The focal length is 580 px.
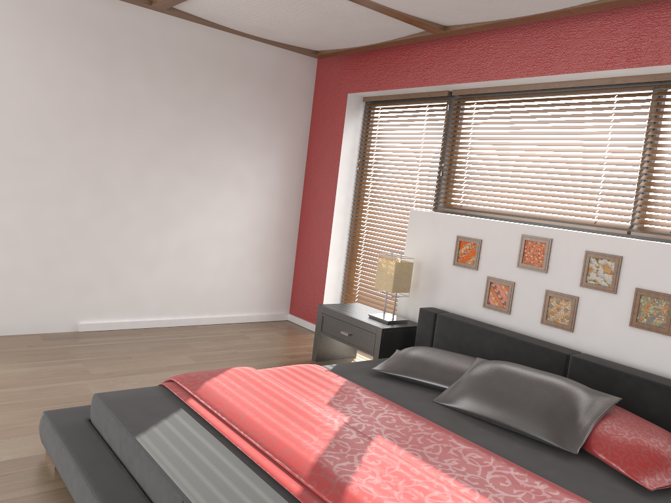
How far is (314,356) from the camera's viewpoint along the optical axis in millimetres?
4318

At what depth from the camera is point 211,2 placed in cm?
368

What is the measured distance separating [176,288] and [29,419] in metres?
2.05

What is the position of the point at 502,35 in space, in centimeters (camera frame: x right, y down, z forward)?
(108, -140, 375)

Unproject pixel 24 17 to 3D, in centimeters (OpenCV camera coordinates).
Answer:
(-205, -155, 384)

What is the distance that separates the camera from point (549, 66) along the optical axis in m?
3.48

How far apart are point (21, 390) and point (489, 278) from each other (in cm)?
277

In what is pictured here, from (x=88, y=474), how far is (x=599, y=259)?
262 centimetres

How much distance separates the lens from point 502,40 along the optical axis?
3.75 metres

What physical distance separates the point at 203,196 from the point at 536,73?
272 centimetres

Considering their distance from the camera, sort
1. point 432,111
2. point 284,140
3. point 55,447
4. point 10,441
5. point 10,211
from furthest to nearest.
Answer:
point 284,140 → point 432,111 → point 10,211 → point 10,441 → point 55,447

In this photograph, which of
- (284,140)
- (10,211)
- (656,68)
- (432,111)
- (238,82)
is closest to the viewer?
(656,68)

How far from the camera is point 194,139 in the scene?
469cm

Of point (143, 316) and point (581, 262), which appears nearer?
point (581, 262)

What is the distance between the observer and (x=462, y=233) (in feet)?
12.6

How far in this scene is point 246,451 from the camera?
2030mm

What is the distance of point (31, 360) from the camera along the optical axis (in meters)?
3.62

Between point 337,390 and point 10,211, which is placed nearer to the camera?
point 337,390

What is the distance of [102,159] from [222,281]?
1421mm

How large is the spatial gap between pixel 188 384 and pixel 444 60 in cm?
287

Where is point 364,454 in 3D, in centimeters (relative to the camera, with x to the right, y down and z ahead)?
(10, 71, 205)

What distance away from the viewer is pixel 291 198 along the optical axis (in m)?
5.36
